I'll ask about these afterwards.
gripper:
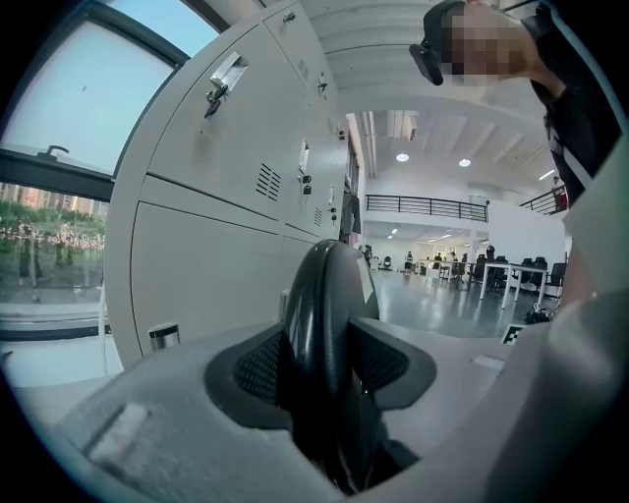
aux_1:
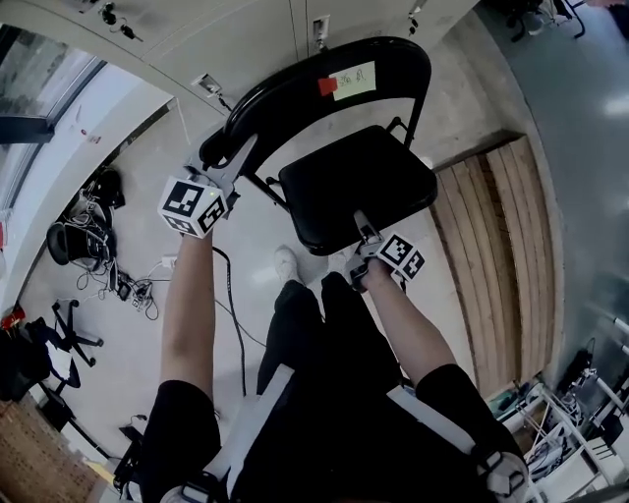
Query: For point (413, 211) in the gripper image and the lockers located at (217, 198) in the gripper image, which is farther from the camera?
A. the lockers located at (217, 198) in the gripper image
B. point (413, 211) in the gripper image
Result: B
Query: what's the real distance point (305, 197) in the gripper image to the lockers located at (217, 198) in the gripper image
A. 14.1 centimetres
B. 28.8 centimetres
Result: B
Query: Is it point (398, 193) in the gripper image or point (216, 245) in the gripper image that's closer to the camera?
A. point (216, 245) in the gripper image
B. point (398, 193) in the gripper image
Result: A
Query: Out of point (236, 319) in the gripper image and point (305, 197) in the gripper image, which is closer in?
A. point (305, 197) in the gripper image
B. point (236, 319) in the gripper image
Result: B
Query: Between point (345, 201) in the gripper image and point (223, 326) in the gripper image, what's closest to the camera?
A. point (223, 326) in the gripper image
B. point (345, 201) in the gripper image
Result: A
